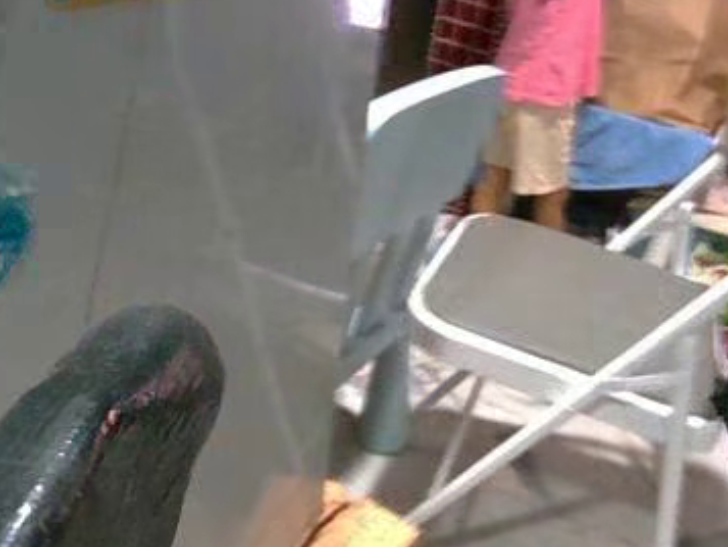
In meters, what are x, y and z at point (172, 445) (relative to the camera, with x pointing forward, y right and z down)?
(0.085, -0.020, 0.018)

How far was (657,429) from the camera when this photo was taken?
850 millimetres

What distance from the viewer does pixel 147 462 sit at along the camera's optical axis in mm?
78

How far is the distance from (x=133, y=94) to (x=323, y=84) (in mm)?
213

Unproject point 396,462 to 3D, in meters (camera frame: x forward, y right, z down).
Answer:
(1.243, 0.049, 0.288)

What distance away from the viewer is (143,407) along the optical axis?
0.08 m

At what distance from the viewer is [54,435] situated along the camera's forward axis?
6.7cm

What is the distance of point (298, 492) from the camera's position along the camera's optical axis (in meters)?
0.80

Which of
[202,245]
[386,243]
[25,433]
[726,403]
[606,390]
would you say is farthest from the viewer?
[386,243]

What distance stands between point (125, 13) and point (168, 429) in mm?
343

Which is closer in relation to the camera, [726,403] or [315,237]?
[726,403]

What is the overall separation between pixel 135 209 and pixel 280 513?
1.400 ft

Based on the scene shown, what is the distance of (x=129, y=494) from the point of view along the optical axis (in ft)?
0.24

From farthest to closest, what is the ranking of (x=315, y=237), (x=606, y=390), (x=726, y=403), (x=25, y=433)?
(x=606, y=390)
(x=315, y=237)
(x=726, y=403)
(x=25, y=433)

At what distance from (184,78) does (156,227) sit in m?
0.08

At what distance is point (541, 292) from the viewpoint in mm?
992

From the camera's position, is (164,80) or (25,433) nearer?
(25,433)

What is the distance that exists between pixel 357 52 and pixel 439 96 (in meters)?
0.31

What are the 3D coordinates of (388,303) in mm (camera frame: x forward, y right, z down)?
(1070, 32, 39)

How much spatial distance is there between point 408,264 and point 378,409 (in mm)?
268

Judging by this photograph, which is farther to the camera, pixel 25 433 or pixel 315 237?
pixel 315 237

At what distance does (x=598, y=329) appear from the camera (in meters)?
0.94

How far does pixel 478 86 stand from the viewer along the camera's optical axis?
3.351 feet
